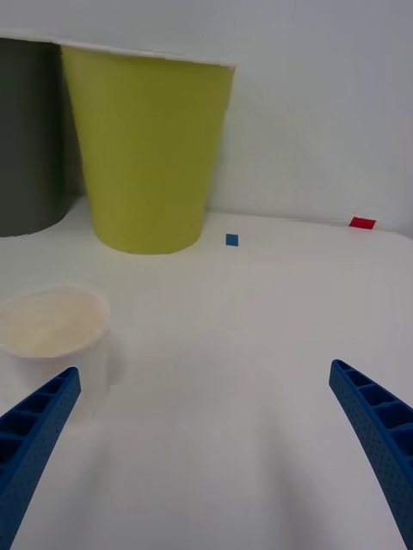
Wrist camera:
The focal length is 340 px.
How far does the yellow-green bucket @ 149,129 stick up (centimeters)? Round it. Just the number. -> 22
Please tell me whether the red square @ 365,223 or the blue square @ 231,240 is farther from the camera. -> red square
